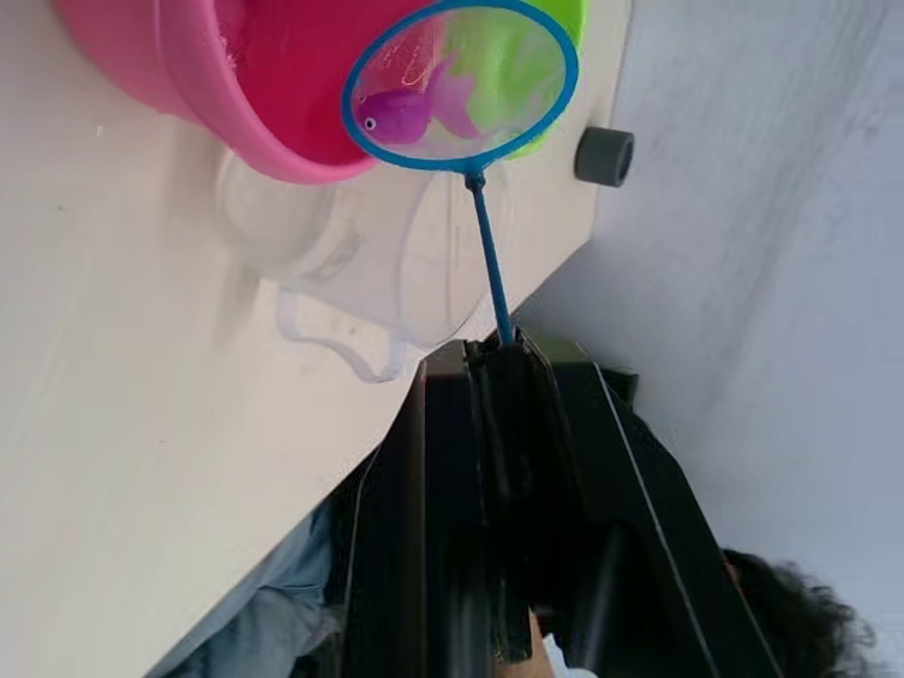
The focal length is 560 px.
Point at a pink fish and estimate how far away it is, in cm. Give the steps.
Pixel: (393, 116)
Endpoints: (360, 107), (469, 98)
Span in pixels = √((469 - 360)² + (107 - 98)²) = 109 px
True span ≈ 3.5 cm
Distance = focal length × true span / span in pixels = 560 × 3.5 / 109 = 18.0 cm
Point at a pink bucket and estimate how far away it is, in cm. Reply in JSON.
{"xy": [212, 69], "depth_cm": 13.7}
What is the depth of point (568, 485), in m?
0.06
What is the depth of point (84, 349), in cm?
22.1
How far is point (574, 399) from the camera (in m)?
0.07
